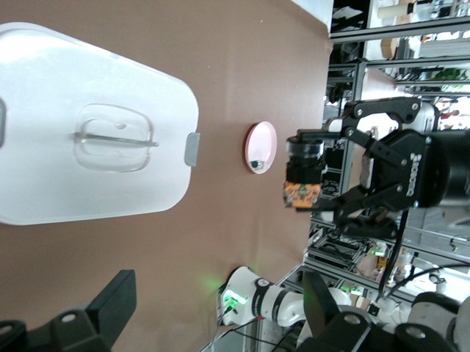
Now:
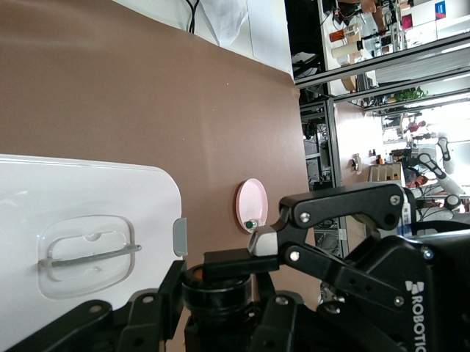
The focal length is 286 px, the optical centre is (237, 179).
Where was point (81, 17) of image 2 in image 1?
out of view
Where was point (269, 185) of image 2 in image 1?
[281, 133]
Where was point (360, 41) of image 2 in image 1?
[412, 3]
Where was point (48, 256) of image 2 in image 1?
[83, 130]
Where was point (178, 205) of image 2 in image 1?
[195, 120]
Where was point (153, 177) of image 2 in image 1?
[176, 88]
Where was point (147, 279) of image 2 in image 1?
[156, 177]
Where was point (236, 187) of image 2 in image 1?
[249, 126]
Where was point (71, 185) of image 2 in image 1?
[107, 75]
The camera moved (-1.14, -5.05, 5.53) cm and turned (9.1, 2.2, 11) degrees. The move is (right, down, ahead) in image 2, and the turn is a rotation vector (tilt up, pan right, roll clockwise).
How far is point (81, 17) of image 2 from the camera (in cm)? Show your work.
Match in image 1: out of view, so can't triangulate
Estimated depth ~ 52.4 cm
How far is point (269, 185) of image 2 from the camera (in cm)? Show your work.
Match in image 1: (281, 133)
Lens distortion: small
Without the rotation = (281, 133) rotated by (-9.1, -2.2, -11) degrees = (264, 172)
Shift in y = 172 - 185 = -13 px
Pixels from centre = 172 - 179 = -7 px
Depth = (focal length * move down - pixels from centre * move ahead) / shift = (286 * (-5.05) - (-7) * 5.53) / (-13) = (-1444.3 - (-38.71)) / (-13) = -1405.59 / (-13) = 108.1 cm
